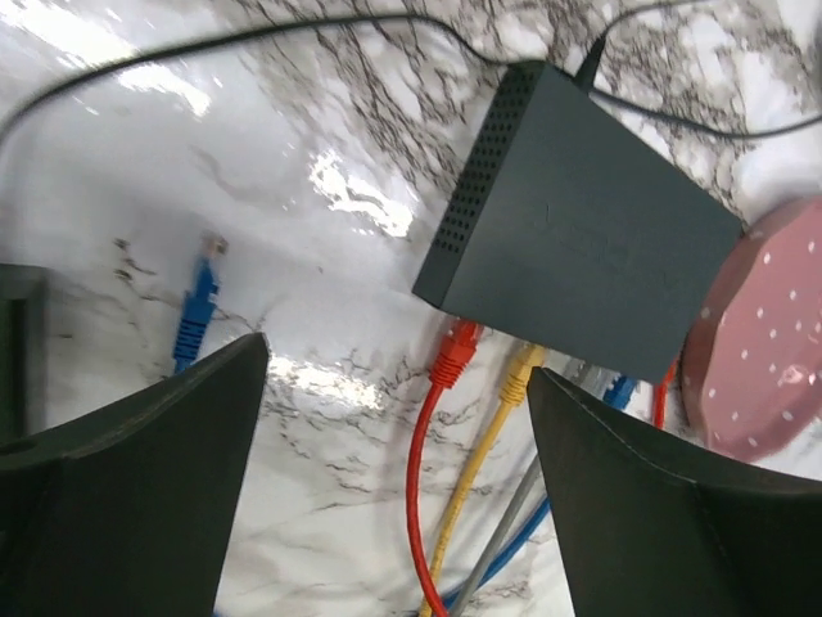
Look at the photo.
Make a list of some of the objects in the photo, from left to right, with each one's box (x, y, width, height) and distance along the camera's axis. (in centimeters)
1. black box: [0, 265, 48, 180], 13.3 cm
2. blue ethernet cable: [172, 237, 54, 137], 16.5 cm
3. red ethernet cable: [406, 319, 76, 298], 21.6 cm
4. black box: [414, 62, 326, 320], 20.9 cm
5. yellow ethernet cable: [419, 344, 127, 273], 24.1 cm
6. blue ethernet cable: [443, 375, 194, 234], 27.8 cm
7. black power cable: [573, 0, 140, 94], 20.5 cm
8. red ethernet cable: [652, 361, 25, 68], 31.4 cm
9. pink plastic bowl: [682, 198, 140, 263], 34.5 cm

